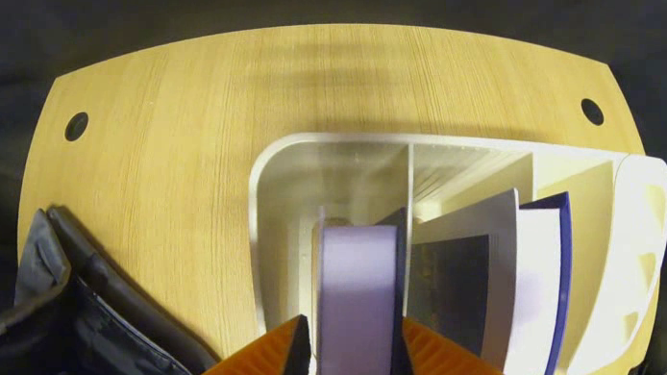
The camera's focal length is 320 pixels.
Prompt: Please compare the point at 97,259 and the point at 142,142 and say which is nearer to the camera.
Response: The point at 97,259 is closer to the camera.

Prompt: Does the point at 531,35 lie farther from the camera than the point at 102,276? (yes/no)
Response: Yes

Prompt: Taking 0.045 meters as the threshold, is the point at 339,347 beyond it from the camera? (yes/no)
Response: Yes

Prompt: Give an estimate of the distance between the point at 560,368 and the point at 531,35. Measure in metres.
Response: They're about 0.494 meters apart.

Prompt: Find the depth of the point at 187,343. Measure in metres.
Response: About 0.279 meters.

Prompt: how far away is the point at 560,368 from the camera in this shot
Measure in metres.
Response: Roughly 0.159 meters from the viewpoint.

